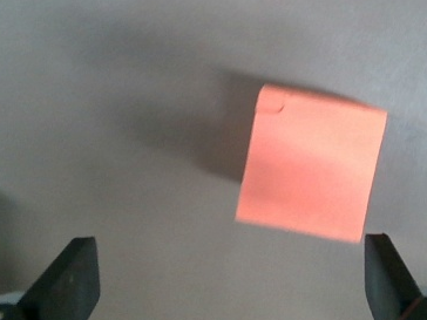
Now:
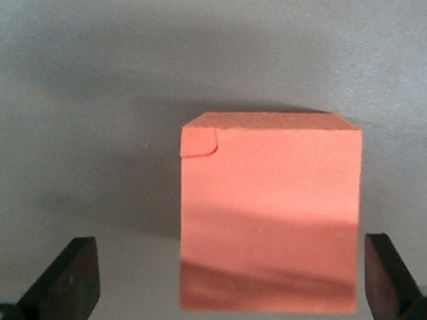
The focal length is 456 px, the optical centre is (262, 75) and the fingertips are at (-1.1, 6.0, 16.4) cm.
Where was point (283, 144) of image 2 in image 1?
[329, 114]
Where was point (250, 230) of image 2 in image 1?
[295, 171]
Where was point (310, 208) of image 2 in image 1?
[340, 164]
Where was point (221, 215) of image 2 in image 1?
[277, 157]
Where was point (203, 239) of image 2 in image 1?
[261, 172]
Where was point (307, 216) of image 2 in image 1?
[338, 169]
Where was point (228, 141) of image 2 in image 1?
[291, 104]
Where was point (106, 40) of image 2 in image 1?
[197, 17]
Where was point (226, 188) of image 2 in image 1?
[284, 138]
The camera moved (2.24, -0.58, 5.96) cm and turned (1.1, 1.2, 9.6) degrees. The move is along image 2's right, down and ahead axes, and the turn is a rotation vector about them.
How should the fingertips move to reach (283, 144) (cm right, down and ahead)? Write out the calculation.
Match in image 1: (329, 114)
Lens distortion: small
With the camera's turn undone = (329, 114) rotated by (-1.1, -1.2, -9.6) degrees = (326, 112)
Parallax in x = 326 - 283 = 43 px
Pixels from centre = 326 - 262 = 64 px
Depth = (focal length * move right - pixels from centre * move ahead) / parallax = (456 * 2.24 - 64 * 5.96) / 43 = (1021.44 - 381.44) / 43 = 640 / 43 = 14.9 cm
Right of the camera = (x - centre x) * depth / focal length = (283 - 262) * 14.9 / 456 = 0.7 cm
Down from the camera = (y - centre y) * depth / focal length = (144 - 75) * 14.9 / 456 = 2.3 cm
From the fingertips = (right, down, depth) - fingertips = (0.7, 2.3, 14.9) - (-1.1, 6.0, 16.4) = (1.8, -3.7, -1.5) cm
Would the fingertips close on that exact spot? no
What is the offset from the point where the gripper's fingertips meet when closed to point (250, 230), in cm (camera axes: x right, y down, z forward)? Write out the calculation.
Match in image 1: (295, 171)
Lens distortion: small
With the camera's turn undone = (295, 171) rotated by (-1.1, -1.2, -9.6) degrees = (302, 174)
Parallax in y = 174 - 230 = -56 px
Pixels from centre = 174 - 75 = 99 px
Depth = (focal length * move down - pixels from centre * move ahead) / parallax = (456 * (-0.58) - 99 * 5.96) / (-56) = (-264.48 - 590.04) / (-56) = -854.52 / (-56) = 15.3 cm
Right of the camera = (x - centre x) * depth / focal length = (250 - 262) * 15.3 / 456 = -0.4 cm
Down from the camera = (y - centre y) * depth / focal length = (230 - 75) * 15.3 / 456 = 5.2 cm
From the fingertips = (right, down, depth) - fingertips = (-0.4, 5.2, 15.3) - (-1.1, 6.0, 16.4) = (0.7, -0.8, -1.1) cm
Would the fingertips close on that exact spot? yes
